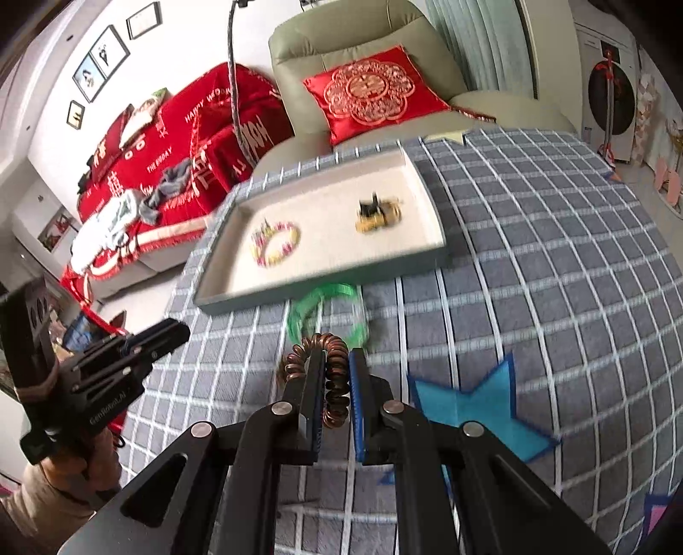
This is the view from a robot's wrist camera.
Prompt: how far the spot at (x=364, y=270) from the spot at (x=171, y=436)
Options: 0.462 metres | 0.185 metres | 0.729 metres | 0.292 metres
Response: 0.292 metres

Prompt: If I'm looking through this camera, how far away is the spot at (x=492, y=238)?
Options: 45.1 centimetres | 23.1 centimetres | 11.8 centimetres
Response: 23.1 centimetres

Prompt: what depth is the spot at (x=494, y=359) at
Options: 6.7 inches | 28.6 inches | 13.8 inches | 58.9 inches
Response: 6.7 inches

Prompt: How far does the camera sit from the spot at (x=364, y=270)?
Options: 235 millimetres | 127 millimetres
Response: 235 millimetres

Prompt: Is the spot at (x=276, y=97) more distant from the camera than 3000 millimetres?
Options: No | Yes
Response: No

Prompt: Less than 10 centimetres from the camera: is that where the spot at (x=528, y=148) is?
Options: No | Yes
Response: No

